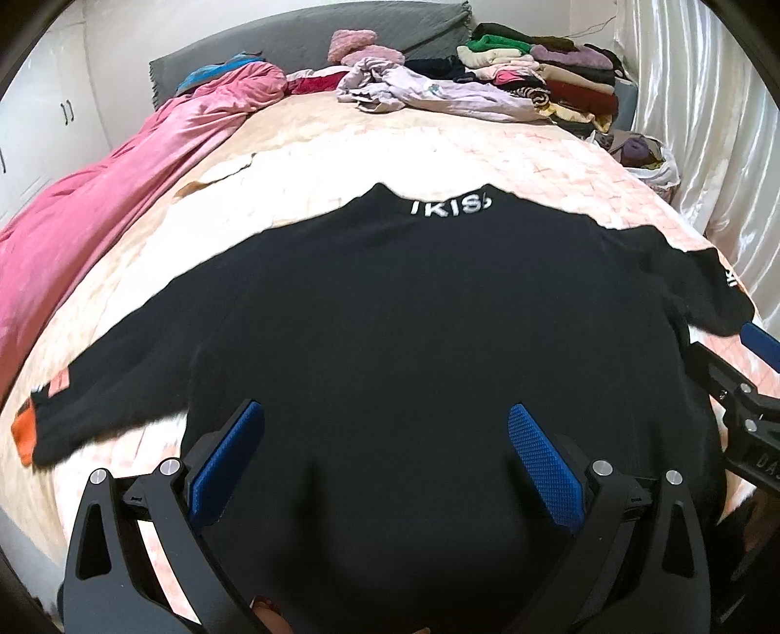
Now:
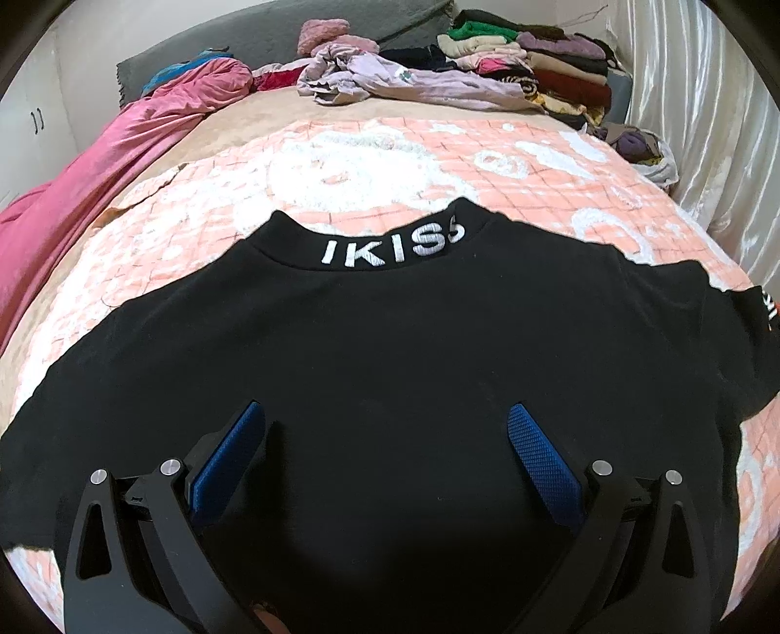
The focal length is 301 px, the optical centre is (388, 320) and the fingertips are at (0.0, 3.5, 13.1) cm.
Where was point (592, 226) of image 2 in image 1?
[577, 206]
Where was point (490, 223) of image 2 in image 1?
[506, 198]
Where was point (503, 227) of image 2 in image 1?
[513, 201]
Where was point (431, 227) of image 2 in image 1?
[473, 196]
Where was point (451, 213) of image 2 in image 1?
[483, 191]
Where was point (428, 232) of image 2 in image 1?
[472, 199]
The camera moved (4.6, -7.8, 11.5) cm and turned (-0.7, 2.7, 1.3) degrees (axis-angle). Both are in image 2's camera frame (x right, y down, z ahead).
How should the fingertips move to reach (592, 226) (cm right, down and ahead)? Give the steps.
Match in image 1: (577, 206)
Lens distortion: too large to triangulate
Estimated depth ≈ 22.4 cm
Right of the camera ≈ 19.2 cm
Down from the camera ≈ -8.9 cm
From the fingertips = (right, down, depth) − fingertips = (19.2, -8.9, 22.4) − (0.0, 3.5, 13.1) = (19.2, -12.4, 9.3) cm
Is that point where the fingertips would close? no
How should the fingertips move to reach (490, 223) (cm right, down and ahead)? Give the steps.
Match in image 1: (506, 198)
Lens distortion: too large to triangulate
Estimated depth ≈ 18.7 cm
Right of the camera ≈ 6.9 cm
Down from the camera ≈ -6.5 cm
From the fingertips = (right, down, depth) − fingertips = (6.9, -6.5, 18.7) − (0.0, 3.5, 13.1) = (6.9, -10.0, 5.6) cm
Is that point where the fingertips would close? no
